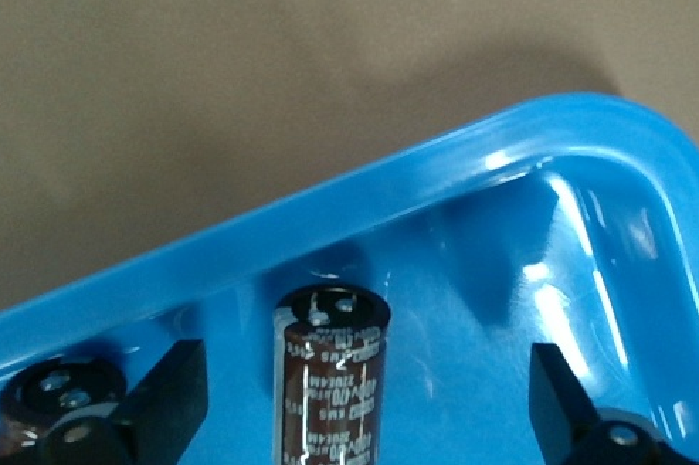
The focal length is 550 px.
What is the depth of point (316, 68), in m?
0.143
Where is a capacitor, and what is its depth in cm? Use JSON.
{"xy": [331, 325], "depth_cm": 13.3}
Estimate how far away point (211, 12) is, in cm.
13.8
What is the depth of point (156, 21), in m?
0.138
